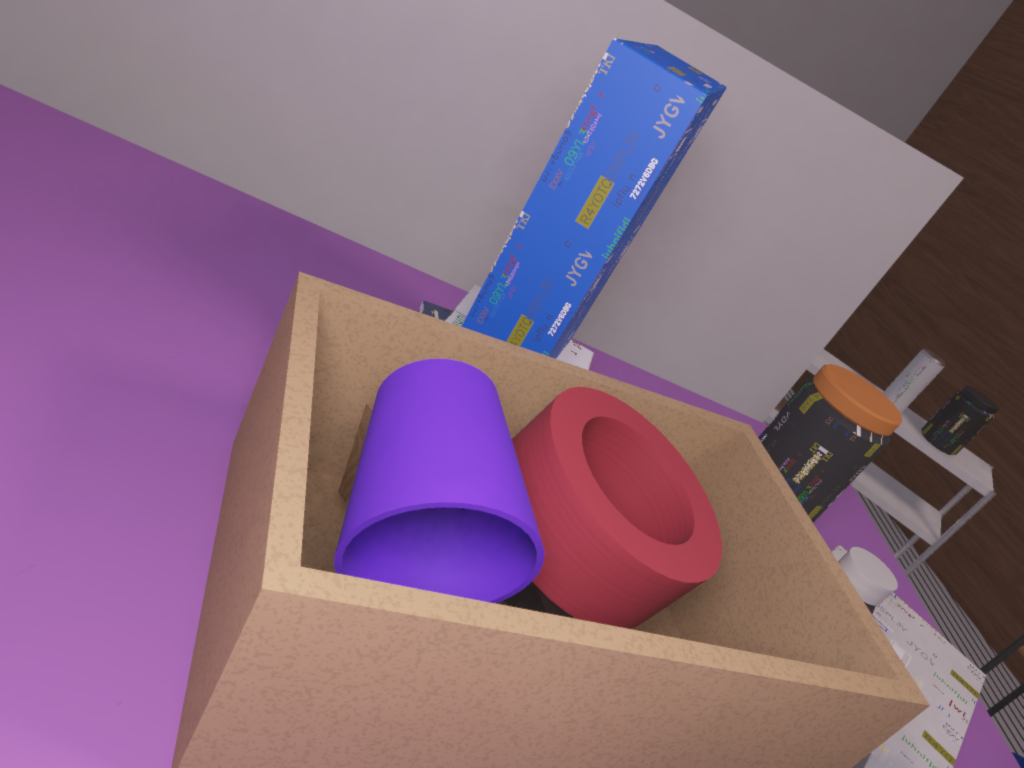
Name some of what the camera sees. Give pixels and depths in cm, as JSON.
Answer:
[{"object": "jar", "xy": [829, 435], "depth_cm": 58.7}, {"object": "cup", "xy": [436, 464], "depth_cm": 28.5}]

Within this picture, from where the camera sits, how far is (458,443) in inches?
11.66

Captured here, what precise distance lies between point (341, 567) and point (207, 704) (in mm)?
64

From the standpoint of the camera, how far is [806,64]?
3.23 m

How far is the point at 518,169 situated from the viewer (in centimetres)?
85.5

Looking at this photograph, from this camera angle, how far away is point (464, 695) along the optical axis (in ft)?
0.92

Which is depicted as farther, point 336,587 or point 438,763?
point 438,763

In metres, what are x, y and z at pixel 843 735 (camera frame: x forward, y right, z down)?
(0.351, 0.151, 0.160)

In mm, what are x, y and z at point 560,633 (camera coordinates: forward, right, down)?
(274, 17, 89)

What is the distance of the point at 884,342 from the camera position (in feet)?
10.96

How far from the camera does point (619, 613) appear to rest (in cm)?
35.9

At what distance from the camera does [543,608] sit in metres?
0.42

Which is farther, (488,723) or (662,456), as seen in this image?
(662,456)

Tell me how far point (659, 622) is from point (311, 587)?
311mm

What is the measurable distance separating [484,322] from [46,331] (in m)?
0.26

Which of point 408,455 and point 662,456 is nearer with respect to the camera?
point 408,455

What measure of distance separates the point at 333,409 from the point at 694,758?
251mm

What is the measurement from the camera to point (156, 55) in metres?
0.79
